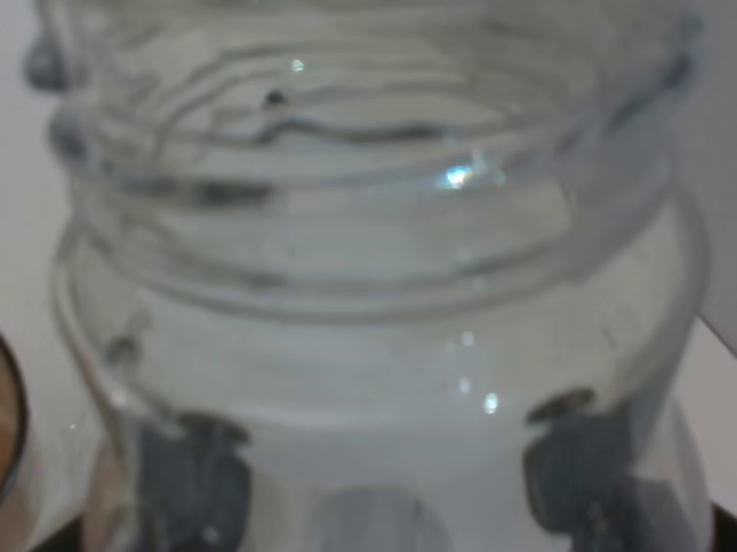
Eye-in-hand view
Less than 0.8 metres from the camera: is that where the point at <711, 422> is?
Yes.
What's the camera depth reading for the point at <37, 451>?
About 0.228 metres.
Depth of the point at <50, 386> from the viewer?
About 0.237 metres.
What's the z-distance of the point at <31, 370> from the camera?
About 0.238 metres.
